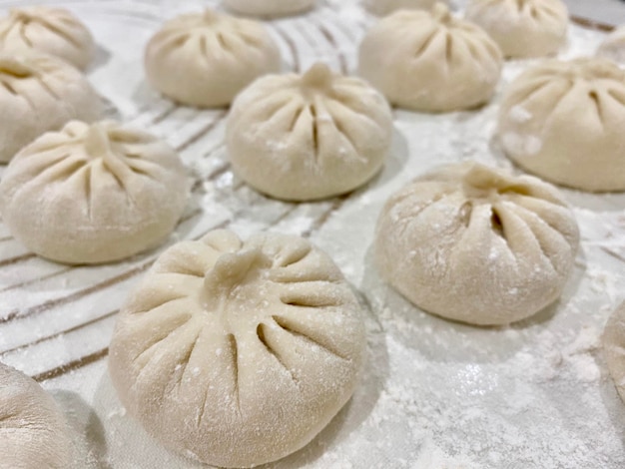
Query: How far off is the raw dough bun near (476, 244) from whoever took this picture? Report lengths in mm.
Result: approximately 261 mm
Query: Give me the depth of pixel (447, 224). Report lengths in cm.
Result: approximately 26.7 cm
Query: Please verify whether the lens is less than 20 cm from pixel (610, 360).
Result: no
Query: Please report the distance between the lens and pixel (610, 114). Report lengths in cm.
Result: approximately 30.4 cm
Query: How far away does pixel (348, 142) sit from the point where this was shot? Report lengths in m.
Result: approximately 0.311 m
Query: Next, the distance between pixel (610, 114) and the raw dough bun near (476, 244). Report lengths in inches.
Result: approximately 3.4 in
